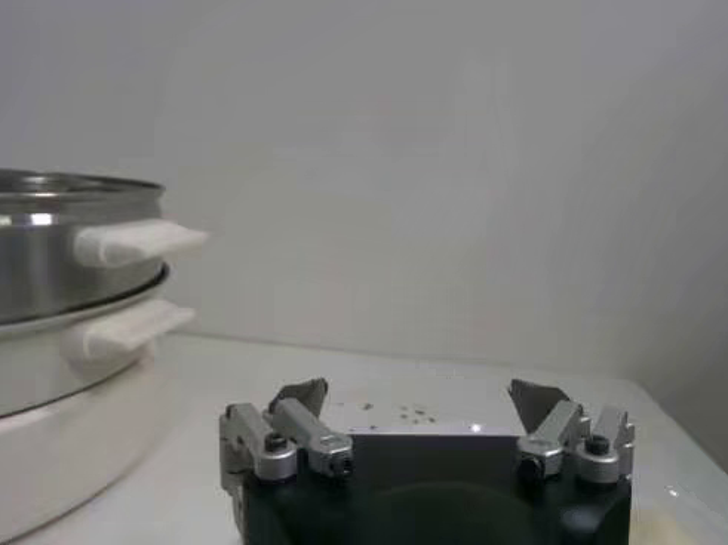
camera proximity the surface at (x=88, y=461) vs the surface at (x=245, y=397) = The surface at (x=88, y=461)
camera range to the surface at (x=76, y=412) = 13 inches
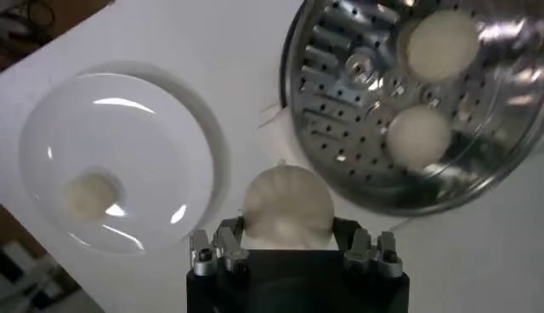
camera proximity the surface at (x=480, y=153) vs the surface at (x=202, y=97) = The surface at (x=480, y=153)
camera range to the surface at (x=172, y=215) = 20 inches
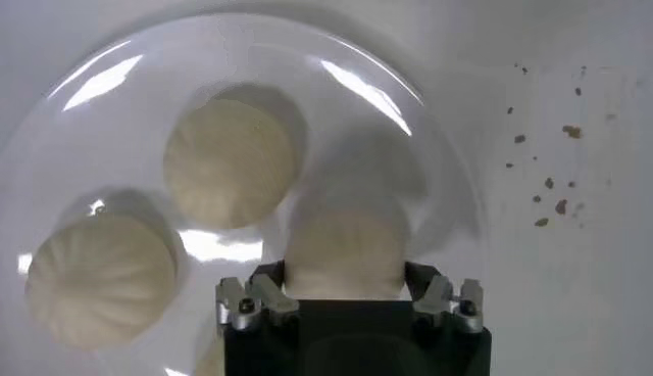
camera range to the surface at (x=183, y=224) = 9 inches
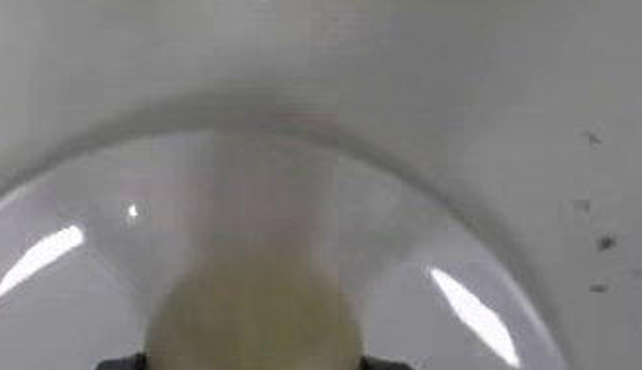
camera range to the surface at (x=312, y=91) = 13 inches
